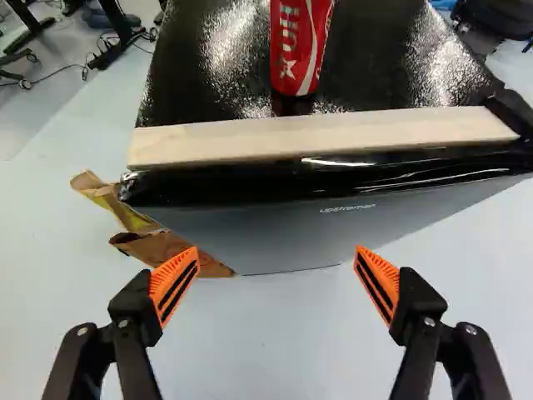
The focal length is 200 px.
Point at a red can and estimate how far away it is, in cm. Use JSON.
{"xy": [298, 21], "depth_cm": 17.0}
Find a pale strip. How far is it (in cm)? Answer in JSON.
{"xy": [410, 128], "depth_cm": 21.9}
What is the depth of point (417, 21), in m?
0.316
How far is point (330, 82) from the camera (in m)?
0.250
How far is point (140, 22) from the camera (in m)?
1.683
